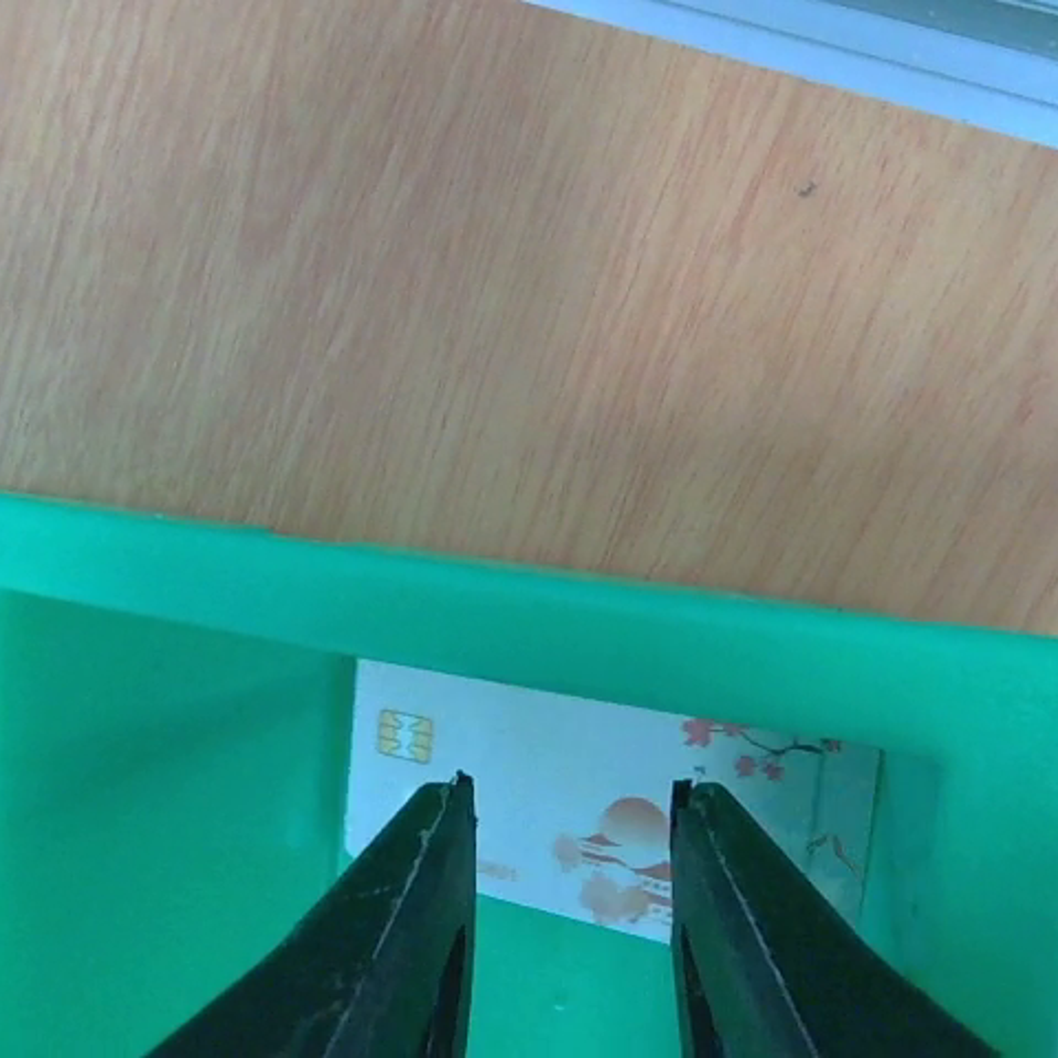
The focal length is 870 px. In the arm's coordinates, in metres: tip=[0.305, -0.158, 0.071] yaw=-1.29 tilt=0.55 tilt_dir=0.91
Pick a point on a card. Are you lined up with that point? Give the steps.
Card: pixel (576, 772)
Going straight down, the gripper lands at: (681, 720)
Gap right in the image ≈ -0.019 m
Gap up in the image ≈ -0.011 m
Image right, in the arm's axes = (cos(yaw), sin(yaw)) = (cos(-1.29), sin(-1.29)) = (0.277, -0.961)
Image up, in the arm's axes = (-sin(yaw), cos(yaw)) = (0.961, 0.277)
Move = gap right × image right + gap up × image up = -0.019 × (0.277, -0.961) + (-0.011) × (0.961, 0.277) = (-0.016, 0.015) m
New position = tip + move = (0.305, -0.158) + (-0.016, 0.015) = (0.289, -0.143) m
Length of the move = √((-0.016)² + 0.015²) = 0.022 m
Lined up (within 0.02 m)? 0.022 ≥ 0.02, so no
